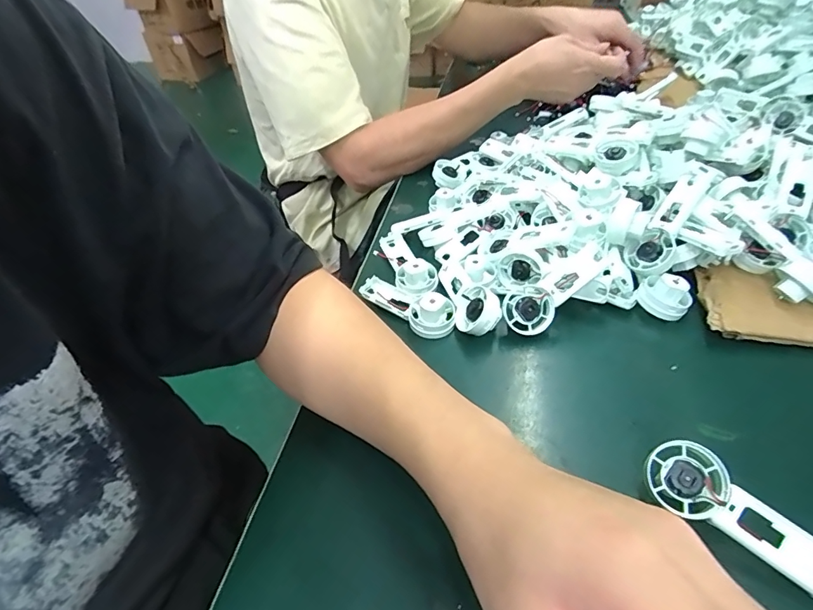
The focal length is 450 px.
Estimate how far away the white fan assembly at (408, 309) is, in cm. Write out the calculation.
Opposite edges: (372, 276), (452, 331)
Actual span ≈ 8.5 cm
Span in pixels = sqrt((452 - 372)^2 + (331 - 276)^2) = 97 px
Depth = focal length * actual span / span in pixels = 450 * 8.5 / 97 = 39.4 cm
